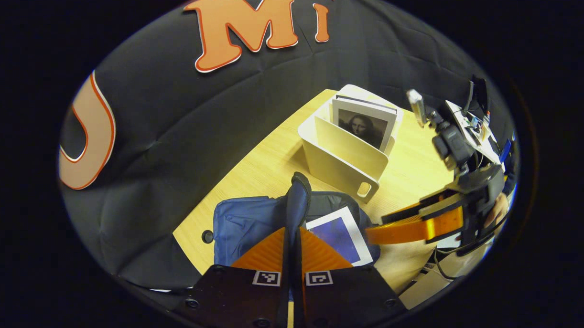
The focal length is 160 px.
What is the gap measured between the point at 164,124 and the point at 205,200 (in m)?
0.352

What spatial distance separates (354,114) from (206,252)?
0.637m

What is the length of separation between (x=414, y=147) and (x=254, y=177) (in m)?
0.649

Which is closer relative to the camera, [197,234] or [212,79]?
[212,79]

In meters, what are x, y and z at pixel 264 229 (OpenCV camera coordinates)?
(-0.064, 0.173, 0.319)

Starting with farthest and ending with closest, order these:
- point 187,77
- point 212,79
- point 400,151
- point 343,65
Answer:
1. point 343,65
2. point 400,151
3. point 212,79
4. point 187,77

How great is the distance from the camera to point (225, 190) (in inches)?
19.58

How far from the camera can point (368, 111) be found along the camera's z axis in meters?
0.306

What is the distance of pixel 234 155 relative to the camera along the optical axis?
1.650 feet

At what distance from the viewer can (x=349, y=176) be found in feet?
1.162

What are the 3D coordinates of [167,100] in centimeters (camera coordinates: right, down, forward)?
(-24.0, -14.4, 19.8)

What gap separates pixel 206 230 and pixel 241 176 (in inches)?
10.04

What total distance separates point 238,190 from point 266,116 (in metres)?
0.317

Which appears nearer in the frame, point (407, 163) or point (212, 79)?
point (212, 79)

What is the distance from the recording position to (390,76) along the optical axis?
0.733 meters

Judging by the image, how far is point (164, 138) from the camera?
242mm

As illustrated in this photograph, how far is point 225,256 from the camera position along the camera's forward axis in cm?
26.9

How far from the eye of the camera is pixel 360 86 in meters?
0.946

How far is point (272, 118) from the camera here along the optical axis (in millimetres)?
566

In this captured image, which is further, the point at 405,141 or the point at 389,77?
the point at 389,77

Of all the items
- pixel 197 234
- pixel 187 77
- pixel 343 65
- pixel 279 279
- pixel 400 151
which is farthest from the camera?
pixel 343 65

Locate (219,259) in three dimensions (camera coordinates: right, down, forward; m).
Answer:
(-0.174, 0.264, 0.270)

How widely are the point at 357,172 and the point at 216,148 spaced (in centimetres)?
38.5
